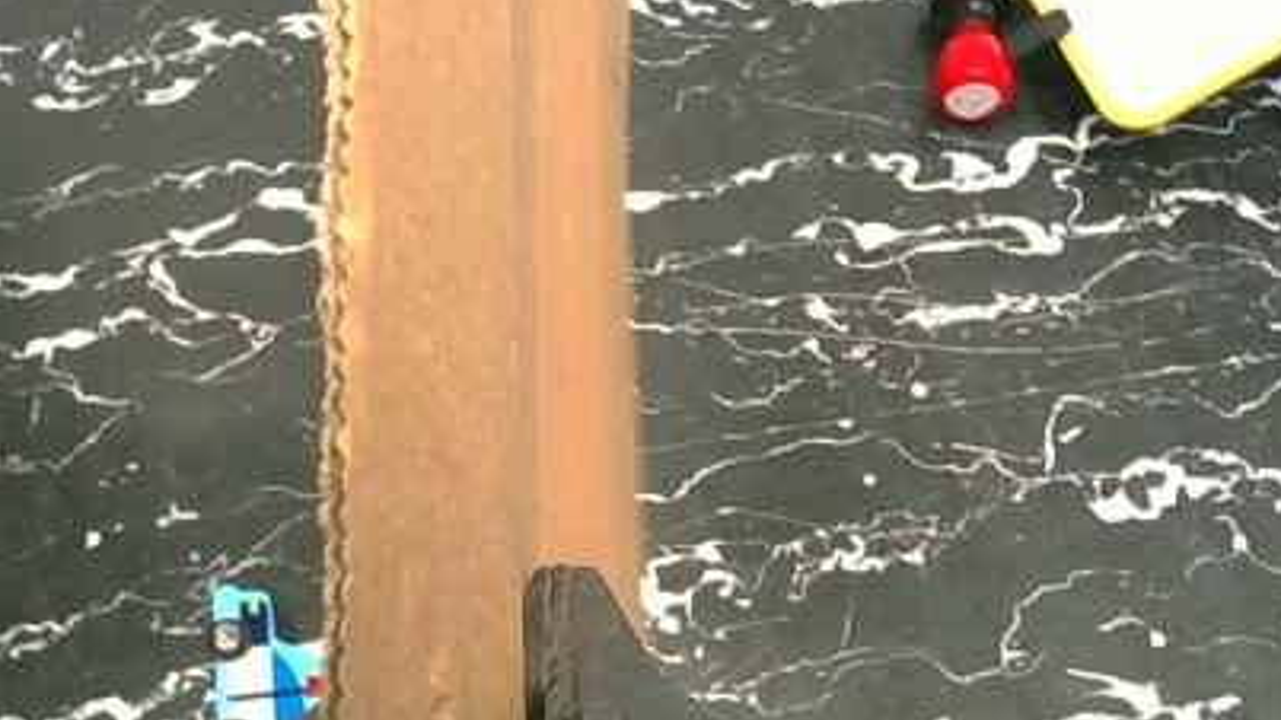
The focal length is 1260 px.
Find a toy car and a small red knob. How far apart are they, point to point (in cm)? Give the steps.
Toy car: at (269, 680), depth ≈ 46.0 cm
Small red knob: at (976, 68), depth ≈ 57.0 cm
Difference across the image ≈ 39.2 cm
Depth difference = 57.0 - 46.0 = 11.0 cm
Straight-line distance = sqrt(difference across the image^2 + depth difference^2) = sqrt(39.2^2 + 11.0^2) = 40.7 cm
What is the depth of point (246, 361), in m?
0.540
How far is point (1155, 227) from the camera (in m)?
0.569
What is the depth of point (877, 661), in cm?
48.2
